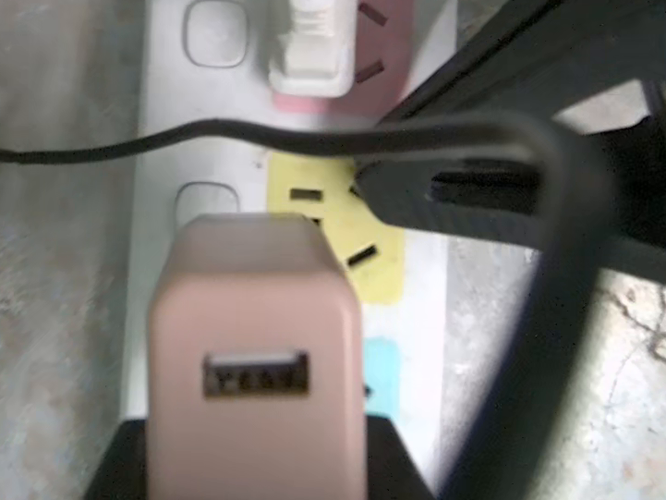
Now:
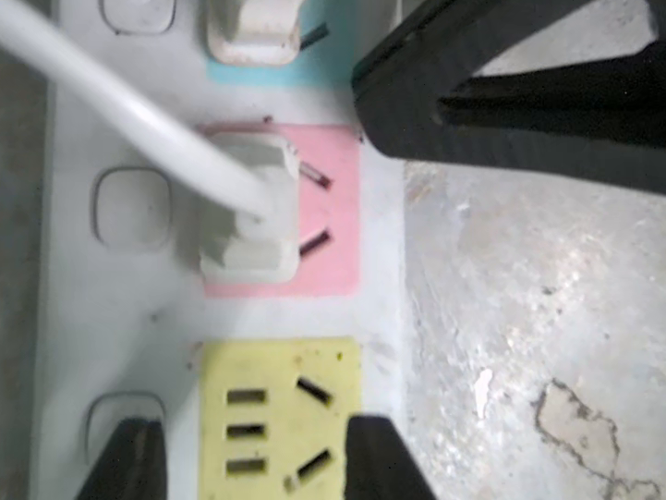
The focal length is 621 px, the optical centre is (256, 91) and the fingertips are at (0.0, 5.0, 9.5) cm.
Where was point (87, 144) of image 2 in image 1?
out of view
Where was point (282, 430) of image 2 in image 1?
[335, 225]
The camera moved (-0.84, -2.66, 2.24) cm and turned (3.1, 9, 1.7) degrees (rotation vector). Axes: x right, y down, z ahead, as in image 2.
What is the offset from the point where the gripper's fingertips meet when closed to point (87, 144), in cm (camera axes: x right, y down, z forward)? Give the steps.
In image 1: out of view, so can't triangulate
Depth ≈ 12.9 cm
Right of the camera = (x - centre x) * depth / focal length = (87 - 256) * 12.9 / 621 = -3.5 cm
Down from the camera = (y - centre y) * depth / focal length = (144 - 91) * 12.9 / 621 = 1.1 cm
Offset = (right, down, depth) - fingertips = (-3.5, 1.1, 12.9) - (0.0, 5.0, 9.5) = (-3.5, -3.9, 3.4) cm
Between the fingers? no
